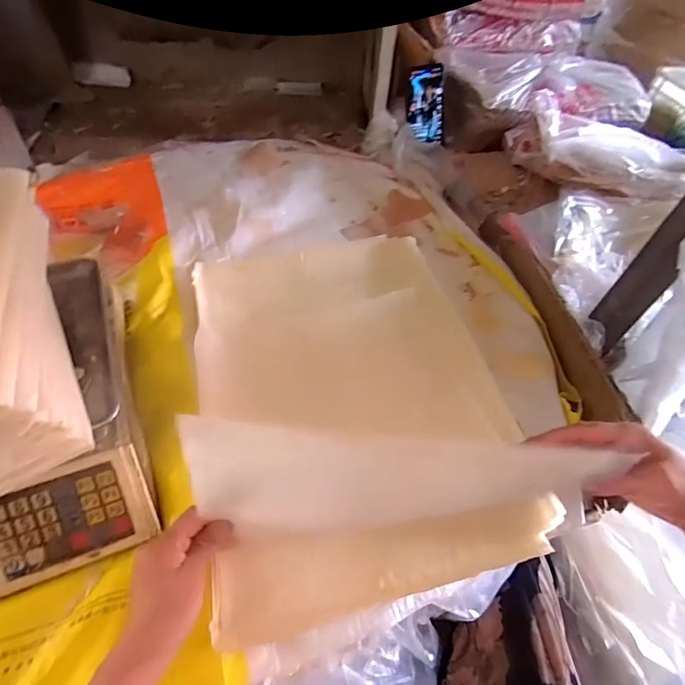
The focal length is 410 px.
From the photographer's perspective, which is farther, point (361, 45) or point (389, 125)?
point (361, 45)

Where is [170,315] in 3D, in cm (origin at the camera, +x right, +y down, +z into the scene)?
(-23.6, -3.7, 56.4)

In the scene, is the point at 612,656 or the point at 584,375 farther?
the point at 612,656

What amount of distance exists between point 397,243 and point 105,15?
0.95 metres

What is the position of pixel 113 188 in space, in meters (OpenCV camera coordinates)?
(-0.410, -0.276, 0.733)

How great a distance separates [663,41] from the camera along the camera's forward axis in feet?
3.69

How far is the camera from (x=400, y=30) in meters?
0.85

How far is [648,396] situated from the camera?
0.42m

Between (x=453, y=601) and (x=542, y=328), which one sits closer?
(x=453, y=601)

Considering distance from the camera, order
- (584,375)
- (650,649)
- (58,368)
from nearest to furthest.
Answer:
(58,368), (584,375), (650,649)

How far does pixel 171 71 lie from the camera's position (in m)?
1.07

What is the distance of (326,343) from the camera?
55.6 cm

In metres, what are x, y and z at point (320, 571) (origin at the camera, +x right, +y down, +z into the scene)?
(-0.022, 0.224, 0.401)

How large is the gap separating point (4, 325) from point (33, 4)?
3.675 feet

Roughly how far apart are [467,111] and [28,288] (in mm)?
825

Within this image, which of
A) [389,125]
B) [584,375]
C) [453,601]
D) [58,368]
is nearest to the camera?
[58,368]

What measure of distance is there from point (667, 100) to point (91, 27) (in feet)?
4.51

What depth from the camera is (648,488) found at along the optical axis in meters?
0.31

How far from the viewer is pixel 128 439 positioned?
40.0 cm

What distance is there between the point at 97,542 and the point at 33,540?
5.2cm

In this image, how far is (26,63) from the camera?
1019 millimetres

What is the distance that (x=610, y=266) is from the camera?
59.9cm

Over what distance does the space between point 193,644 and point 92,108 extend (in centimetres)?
112.0
